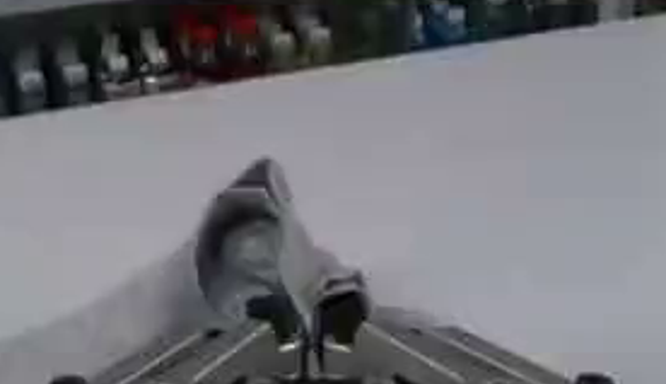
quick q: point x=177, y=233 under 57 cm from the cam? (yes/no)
Yes

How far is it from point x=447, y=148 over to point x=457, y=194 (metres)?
Approximately 0.055 m

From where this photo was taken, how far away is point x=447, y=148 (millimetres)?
Approximately 482 mm

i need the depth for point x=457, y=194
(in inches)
Approximately 17.1 in

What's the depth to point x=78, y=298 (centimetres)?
Approximately 35.7 cm

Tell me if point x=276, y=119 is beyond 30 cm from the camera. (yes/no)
Yes

